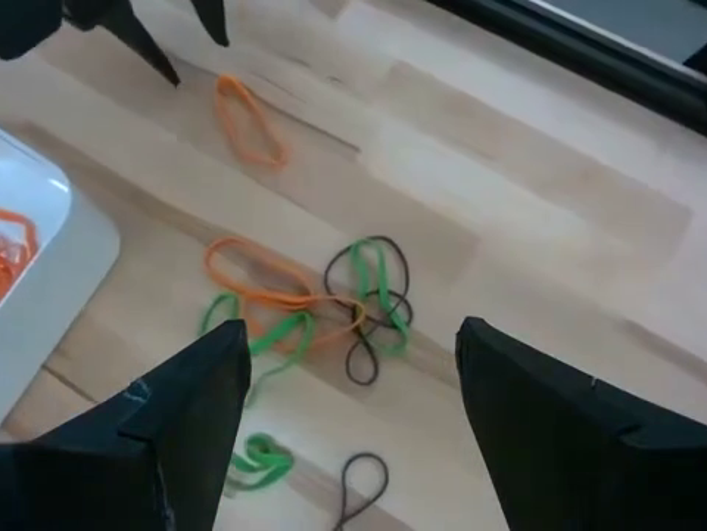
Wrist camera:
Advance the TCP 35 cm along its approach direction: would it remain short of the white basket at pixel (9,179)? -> No
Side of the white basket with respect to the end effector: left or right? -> left
